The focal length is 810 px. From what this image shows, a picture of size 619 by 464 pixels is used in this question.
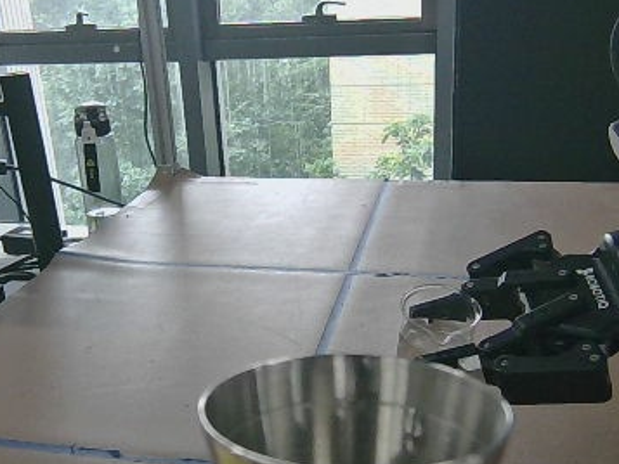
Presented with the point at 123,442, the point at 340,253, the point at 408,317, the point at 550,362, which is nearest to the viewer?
the point at 550,362

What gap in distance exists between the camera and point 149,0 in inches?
51.50

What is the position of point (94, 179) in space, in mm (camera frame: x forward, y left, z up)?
(1372, 367, 90)

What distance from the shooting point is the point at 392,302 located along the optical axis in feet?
2.983

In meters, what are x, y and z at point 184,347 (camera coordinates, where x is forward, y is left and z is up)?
(0.829, 0.130, -0.120)

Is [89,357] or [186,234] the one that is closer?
[89,357]

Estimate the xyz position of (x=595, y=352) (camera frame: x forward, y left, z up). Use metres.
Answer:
(0.420, -0.148, -0.063)

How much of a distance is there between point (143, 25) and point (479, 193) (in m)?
0.606

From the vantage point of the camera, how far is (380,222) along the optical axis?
1.160 metres

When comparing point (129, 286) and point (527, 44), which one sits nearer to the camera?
point (129, 286)

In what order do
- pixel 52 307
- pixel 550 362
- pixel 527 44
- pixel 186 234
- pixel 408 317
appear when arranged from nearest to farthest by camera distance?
pixel 550 362 < pixel 408 317 < pixel 52 307 < pixel 186 234 < pixel 527 44

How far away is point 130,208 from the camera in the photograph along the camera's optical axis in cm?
126.5

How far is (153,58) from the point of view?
4.394ft

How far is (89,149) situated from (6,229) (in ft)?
0.648

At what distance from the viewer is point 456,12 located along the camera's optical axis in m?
1.596

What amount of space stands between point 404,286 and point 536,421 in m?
0.298

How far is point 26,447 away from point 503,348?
0.431 meters

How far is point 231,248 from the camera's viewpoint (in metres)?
1.085

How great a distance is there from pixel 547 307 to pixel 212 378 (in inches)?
16.09

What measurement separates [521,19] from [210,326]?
1.013 metres

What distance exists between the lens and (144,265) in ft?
3.424

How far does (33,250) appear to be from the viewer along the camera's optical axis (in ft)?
4.182
